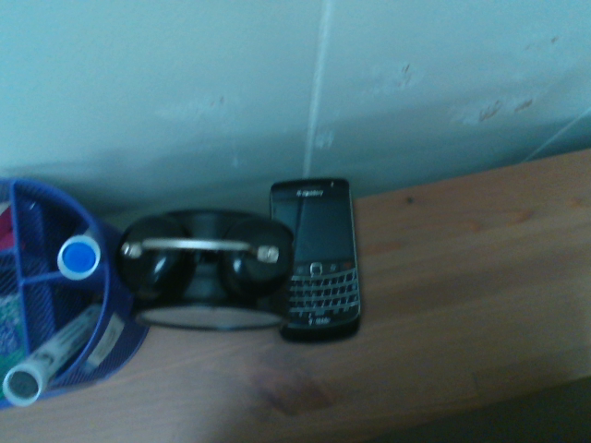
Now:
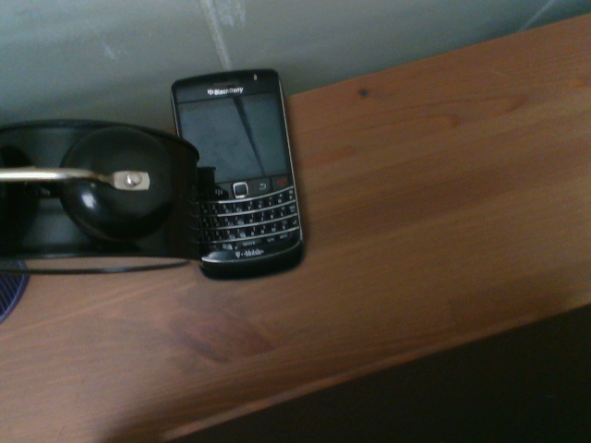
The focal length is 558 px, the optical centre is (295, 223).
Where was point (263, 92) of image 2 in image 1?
[337, 195]
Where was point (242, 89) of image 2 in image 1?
[322, 192]
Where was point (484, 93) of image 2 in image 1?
[501, 207]
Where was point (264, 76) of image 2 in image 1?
[339, 183]
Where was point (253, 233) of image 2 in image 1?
[323, 305]
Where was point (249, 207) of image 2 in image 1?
[322, 283]
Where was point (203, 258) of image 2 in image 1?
[283, 323]
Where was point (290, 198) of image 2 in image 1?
[352, 278]
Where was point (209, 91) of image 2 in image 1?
[298, 193]
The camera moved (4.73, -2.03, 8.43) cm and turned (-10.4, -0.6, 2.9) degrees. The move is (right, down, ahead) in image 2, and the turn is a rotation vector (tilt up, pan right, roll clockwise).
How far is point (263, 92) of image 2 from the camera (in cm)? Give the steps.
In image 1: (337, 195)
Lens distortion: small
Corrected for the turn = (337, 195) rotated by (10.4, 0.6, -2.9) degrees = (340, 89)
Shift in x = 340 − 263 = 77 px
Pixels from centre = 340 − 295 = 45 px
Depth = (focal length × move right − pixels from centre × move ahead) ÷ shift = (558 × 4.73 − 45 × 8.43) ÷ 77 = (2639.34 − 379.35) ÷ 77 = 2259.99 ÷ 77 = 29.4 cm
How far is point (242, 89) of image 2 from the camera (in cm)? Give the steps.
In image 1: (322, 192)
Lens distortion: small
Corrected for the turn = (322, 192) rotated by (10.4, 0.6, -2.9) degrees = (324, 87)
Shift in x = 324 − 242 = 82 px
Pixels from centre = 324 − 295 = 29 px
Depth = (focal length × move right − pixels from centre × move ahead) ÷ shift = (558 × 4.73 − 29 × 8.43) ÷ 82 = (2639.34 − 244.47) ÷ 82 = 2394.87 ÷ 82 = 29.2 cm
